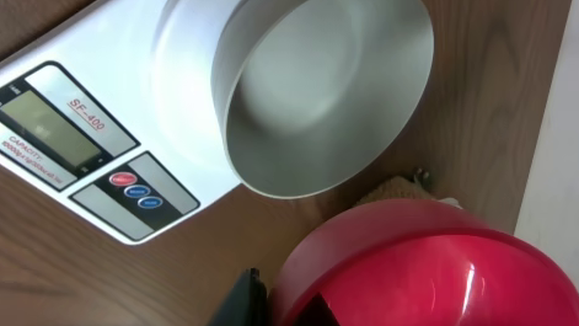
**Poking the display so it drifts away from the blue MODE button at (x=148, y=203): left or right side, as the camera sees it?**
Right

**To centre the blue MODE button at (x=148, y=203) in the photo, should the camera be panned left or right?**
Left

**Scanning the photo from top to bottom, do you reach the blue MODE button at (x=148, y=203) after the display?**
Yes

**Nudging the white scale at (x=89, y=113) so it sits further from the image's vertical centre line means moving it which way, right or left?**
Left

